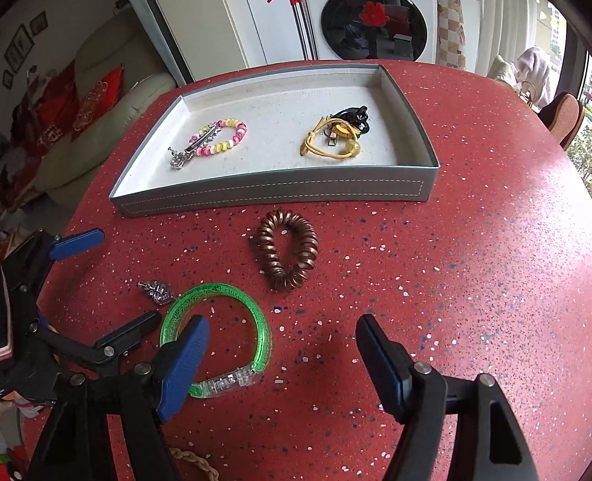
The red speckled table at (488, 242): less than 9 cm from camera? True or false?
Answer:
false
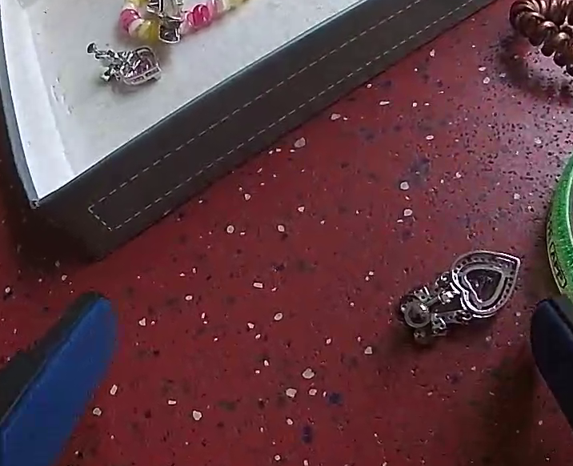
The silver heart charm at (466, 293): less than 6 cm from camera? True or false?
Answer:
false
